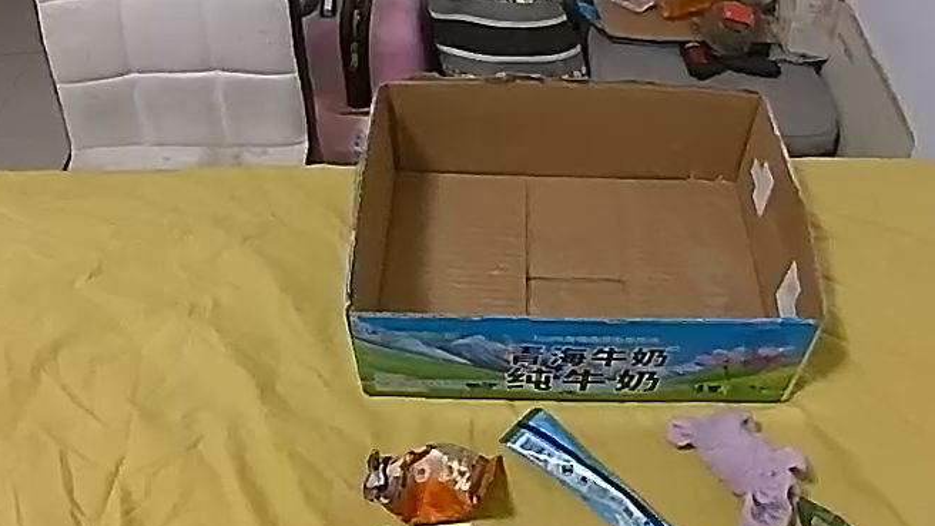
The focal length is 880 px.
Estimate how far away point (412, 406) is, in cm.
74.5
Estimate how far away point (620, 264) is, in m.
0.831
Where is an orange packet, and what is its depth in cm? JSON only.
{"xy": [434, 479], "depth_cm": 66.7}
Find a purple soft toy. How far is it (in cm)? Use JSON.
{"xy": [744, 465], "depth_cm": 66.7}
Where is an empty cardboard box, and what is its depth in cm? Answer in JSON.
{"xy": [585, 243], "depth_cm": 84.6}
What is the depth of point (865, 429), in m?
0.696
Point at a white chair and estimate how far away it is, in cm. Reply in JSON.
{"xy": [166, 24], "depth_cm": 132.9}
